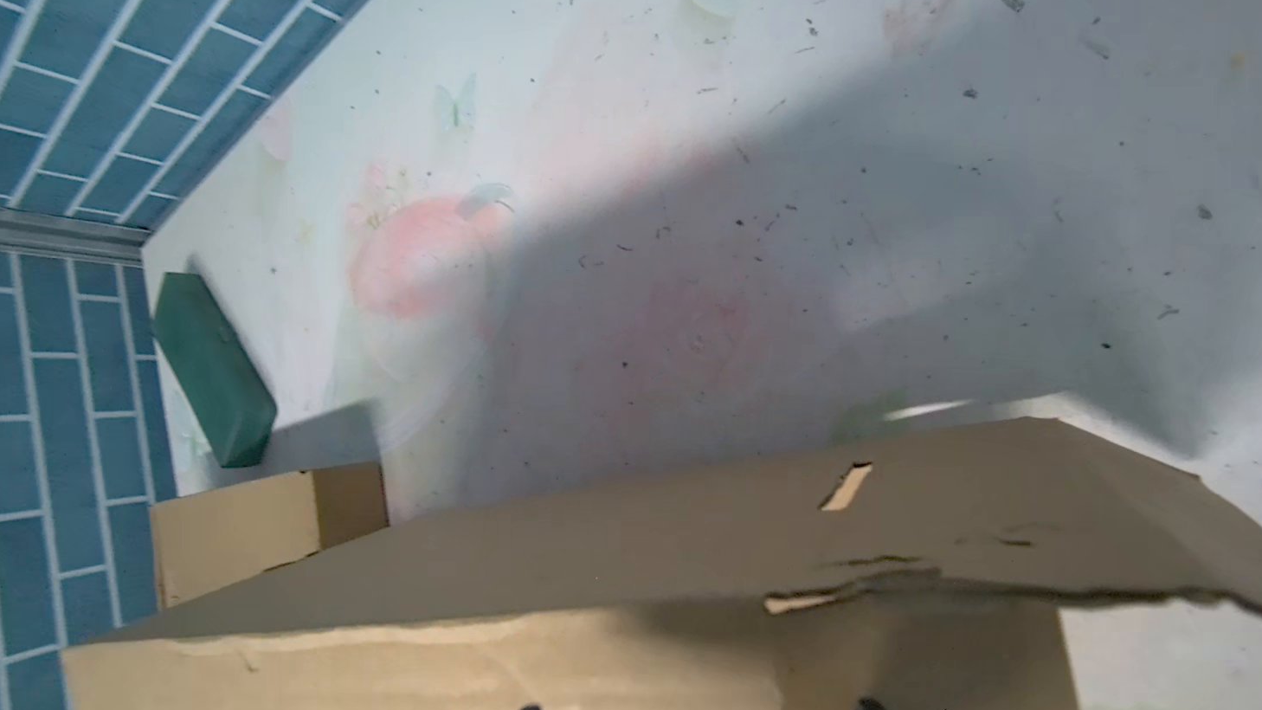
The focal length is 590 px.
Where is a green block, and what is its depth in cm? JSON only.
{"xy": [229, 399], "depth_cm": 51.0}
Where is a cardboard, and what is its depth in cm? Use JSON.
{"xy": [229, 532], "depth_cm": 45.9}
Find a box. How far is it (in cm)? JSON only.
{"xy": [350, 659], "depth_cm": 14.2}
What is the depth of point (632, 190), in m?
0.321
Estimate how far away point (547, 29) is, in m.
0.348
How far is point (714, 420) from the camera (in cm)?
29.9
